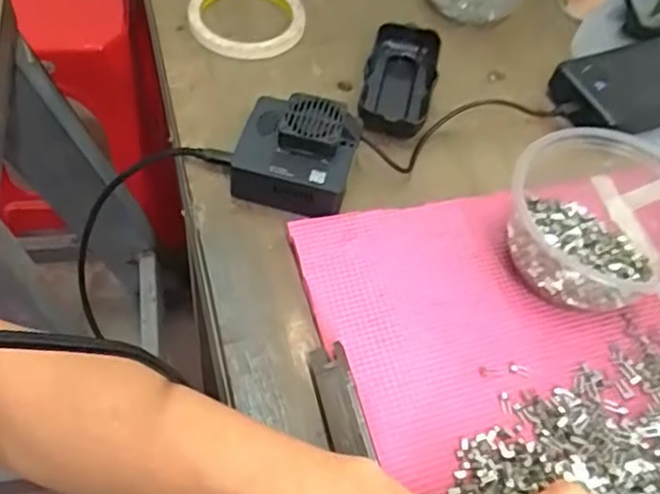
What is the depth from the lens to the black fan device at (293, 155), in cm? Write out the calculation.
Opposite edges: (231, 155), (354, 155)
Physical span parallel to the image plane ≈ 8.4 cm
Span in the image = 354 - 231 = 123 px
Focal length ≈ 630 px
Depth = focal length · physical span / span in the image = 630 · 8.4 / 123 = 43.0 cm
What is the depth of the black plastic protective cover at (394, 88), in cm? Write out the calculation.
Opposite edges: (412, 24), (384, 135)
Physical span parallel to the image plane ≈ 8.8 cm
Span in the image = √((412 - 384)² + (135 - 24)²) = 114 px
Depth = focal length · physical span / span in the image = 630 · 8.8 / 114 = 48.6 cm
